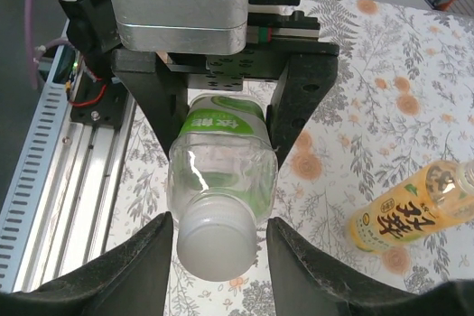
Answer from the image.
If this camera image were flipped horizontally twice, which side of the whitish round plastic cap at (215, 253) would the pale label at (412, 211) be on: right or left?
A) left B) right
B) right
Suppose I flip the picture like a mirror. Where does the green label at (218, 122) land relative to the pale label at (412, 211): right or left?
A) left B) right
B) right
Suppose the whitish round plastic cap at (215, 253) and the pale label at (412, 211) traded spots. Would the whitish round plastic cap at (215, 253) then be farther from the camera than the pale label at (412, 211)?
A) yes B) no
A) yes
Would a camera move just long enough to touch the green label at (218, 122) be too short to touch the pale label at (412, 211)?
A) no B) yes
B) yes
